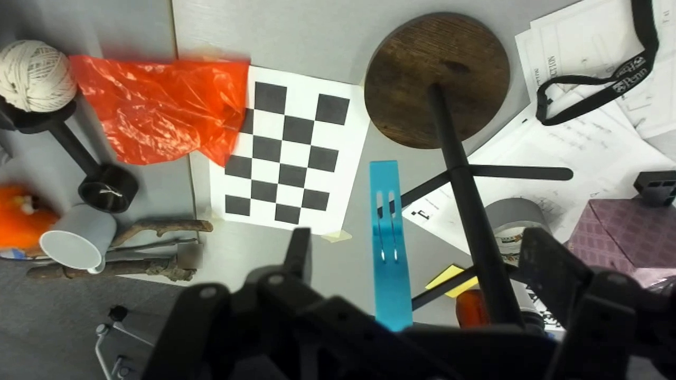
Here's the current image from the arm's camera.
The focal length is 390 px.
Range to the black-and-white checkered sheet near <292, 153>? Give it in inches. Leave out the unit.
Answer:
21.7
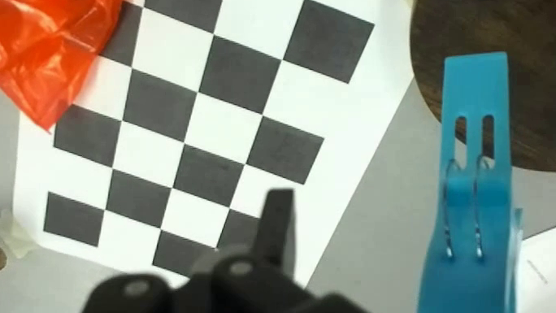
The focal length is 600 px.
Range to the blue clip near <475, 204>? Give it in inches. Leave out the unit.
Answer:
6.9
